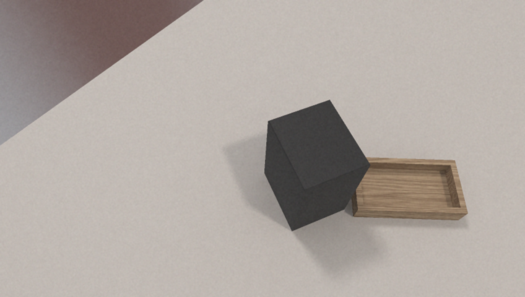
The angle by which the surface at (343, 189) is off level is 90°.
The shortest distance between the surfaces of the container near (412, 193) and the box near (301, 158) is 8 millimetres.
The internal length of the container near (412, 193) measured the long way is 85 millimetres.
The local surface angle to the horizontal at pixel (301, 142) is 0°.
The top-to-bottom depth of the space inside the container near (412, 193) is 13 millimetres.
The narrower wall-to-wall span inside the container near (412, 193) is 41 millimetres.
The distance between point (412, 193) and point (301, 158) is 141 millimetres.
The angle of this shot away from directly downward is 29°.
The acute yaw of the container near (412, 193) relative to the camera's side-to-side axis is 1°.
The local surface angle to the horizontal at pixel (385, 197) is 0°.
